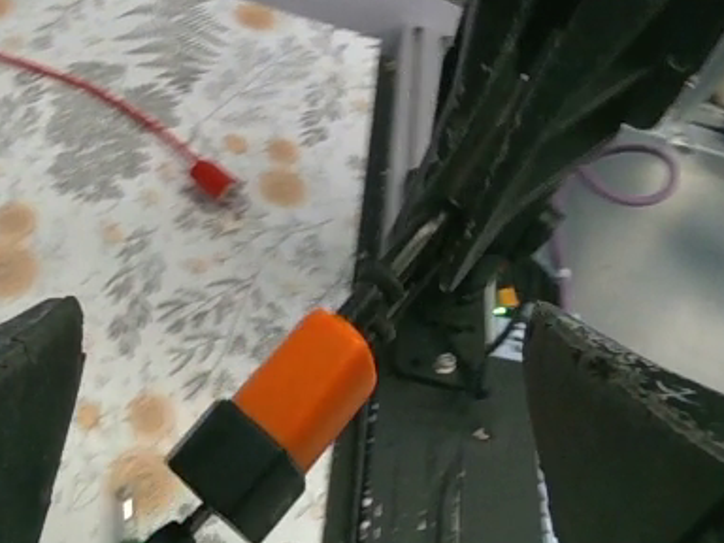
Estimate how far from the lens pixel (430, 0) is. Use cm. Tell me briefly. -> Around 79.9 centimetres.
Pixel (444, 121) to pixel (217, 38), how far (cm)? Tell me briefly. -> Looks like 59.1 centimetres.
Compare pixel (127, 519) with pixel (402, 438): which one is closer to the camera? Tell me briefly. -> Pixel (127, 519), it seems.
Which object has the greater depth, pixel (38, 108) or pixel (217, 38)? Tell me briefly. -> Probably pixel (217, 38).
Pixel (402, 438) from pixel (430, 0), distance (cm)? Tell me briefly. -> 46.2 centimetres
What's the 3D distance pixel (702, 487) to pixel (38, 108) (cm)? Tell me briefly. -> Around 61.4 centimetres.
Need to know if pixel (702, 487) is further from the camera than pixel (444, 121). (Y/N) -> N
